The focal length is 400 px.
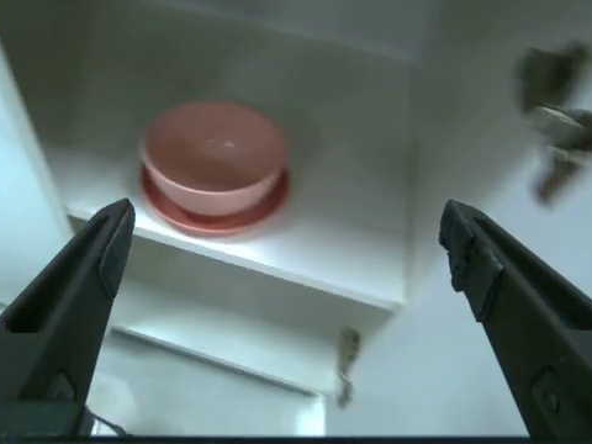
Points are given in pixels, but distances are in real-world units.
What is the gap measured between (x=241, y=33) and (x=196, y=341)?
49.5 cm

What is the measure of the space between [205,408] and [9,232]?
0.426m

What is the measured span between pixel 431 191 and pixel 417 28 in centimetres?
38.2

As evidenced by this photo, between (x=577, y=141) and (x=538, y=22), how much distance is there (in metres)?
0.117

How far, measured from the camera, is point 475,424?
0.878 feet

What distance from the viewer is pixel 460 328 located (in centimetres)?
30.1

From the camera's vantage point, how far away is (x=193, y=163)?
42.6 centimetres

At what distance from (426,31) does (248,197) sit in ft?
1.555

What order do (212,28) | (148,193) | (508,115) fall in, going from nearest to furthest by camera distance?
(508,115)
(148,193)
(212,28)

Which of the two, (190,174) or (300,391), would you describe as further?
(300,391)

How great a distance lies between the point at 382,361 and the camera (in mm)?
433

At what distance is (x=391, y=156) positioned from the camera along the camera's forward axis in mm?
520

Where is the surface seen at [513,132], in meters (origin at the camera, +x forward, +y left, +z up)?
(0.282, -0.146, 0.060)

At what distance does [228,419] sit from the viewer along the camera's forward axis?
668mm

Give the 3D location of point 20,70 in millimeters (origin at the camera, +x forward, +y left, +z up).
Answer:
(510, 375, 206)

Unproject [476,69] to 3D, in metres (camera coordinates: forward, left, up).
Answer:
(0.376, -0.163, 0.138)

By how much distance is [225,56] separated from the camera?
0.597 m

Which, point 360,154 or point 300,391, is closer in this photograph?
point 360,154

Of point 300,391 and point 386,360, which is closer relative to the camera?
point 386,360

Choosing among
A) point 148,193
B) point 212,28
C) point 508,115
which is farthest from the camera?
point 212,28

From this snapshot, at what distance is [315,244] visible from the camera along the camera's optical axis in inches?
16.70

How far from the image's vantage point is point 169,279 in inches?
26.16

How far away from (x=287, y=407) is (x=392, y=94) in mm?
542
